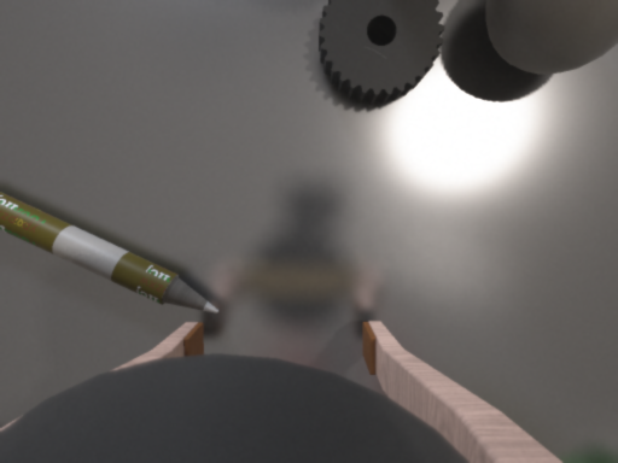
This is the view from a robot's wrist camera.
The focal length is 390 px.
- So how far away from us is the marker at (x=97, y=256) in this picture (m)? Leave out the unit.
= 0.151
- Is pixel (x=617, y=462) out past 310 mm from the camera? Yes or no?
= no
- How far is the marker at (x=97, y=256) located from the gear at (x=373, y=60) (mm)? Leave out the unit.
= 128
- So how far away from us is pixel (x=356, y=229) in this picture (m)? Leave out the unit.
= 0.162
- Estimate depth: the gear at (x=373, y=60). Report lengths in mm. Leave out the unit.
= 143
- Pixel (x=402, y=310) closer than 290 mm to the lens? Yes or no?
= yes
